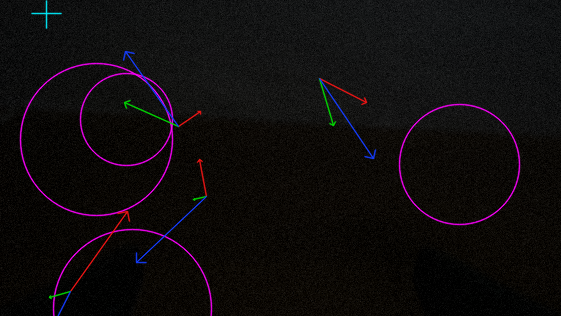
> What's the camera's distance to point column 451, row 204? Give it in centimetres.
Approx. 41.3 centimetres
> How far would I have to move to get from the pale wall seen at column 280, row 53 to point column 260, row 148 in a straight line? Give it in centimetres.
Approx. 20.4 centimetres
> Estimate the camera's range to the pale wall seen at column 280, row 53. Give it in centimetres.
Approx. 57.4 centimetres
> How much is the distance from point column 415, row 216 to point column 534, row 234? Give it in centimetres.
Approx. 15.0 centimetres
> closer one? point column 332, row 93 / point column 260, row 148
Point column 260, row 148
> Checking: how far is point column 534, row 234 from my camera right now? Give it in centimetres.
Approx. 36.8 centimetres
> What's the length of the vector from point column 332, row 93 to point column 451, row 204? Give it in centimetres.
Approx. 32.0 centimetres
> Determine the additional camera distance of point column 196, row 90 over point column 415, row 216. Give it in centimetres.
Approx. 22.5 centimetres
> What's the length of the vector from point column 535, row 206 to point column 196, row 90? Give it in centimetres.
Approx. 62.8 centimetres
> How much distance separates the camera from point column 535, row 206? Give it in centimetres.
Approx. 42.3 centimetres
